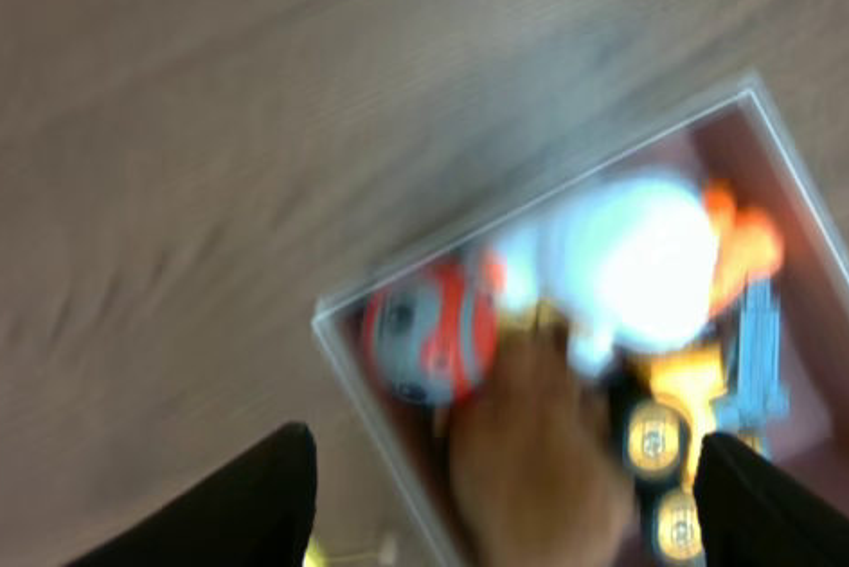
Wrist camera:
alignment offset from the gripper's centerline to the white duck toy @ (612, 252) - right by 1.8 inches, then down by 1.7 inches
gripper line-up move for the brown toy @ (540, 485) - right by 0.5 inches, then down by 5.0 inches
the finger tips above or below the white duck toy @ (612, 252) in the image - below
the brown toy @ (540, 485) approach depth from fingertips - 4.1 inches
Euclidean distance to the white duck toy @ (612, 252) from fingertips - 6.7 inches
